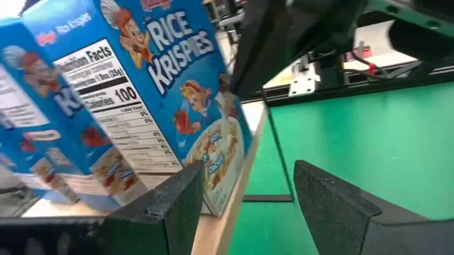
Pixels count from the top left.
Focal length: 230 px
To aim the arm at the blue cereal box at 133,49, jog it 4.6 cm left and 5.4 cm up.
